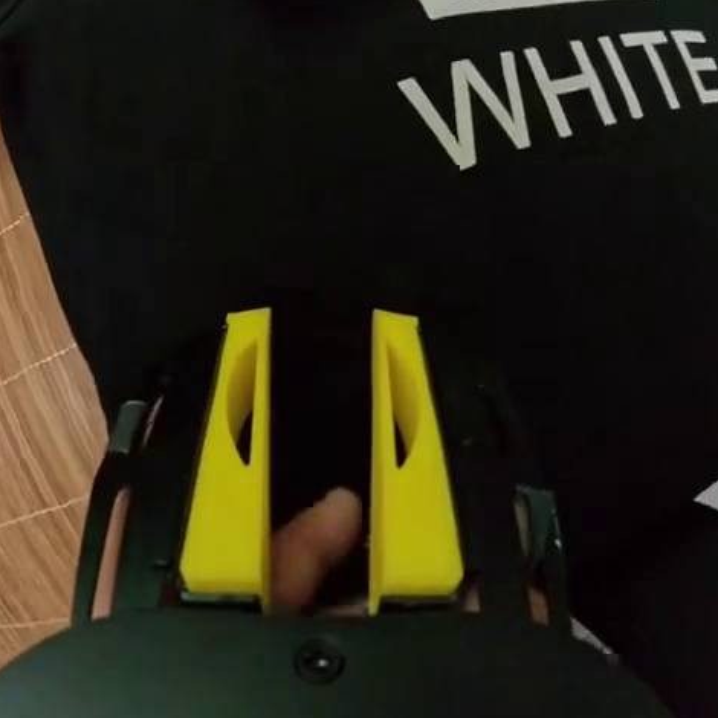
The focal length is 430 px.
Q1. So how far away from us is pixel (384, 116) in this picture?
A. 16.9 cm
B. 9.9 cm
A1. A

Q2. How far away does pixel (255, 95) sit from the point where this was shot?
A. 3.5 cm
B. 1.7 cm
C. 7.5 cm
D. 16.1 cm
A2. D

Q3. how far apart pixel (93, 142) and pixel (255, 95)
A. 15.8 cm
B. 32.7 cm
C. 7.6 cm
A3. C

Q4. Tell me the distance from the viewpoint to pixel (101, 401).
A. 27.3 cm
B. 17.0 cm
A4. B

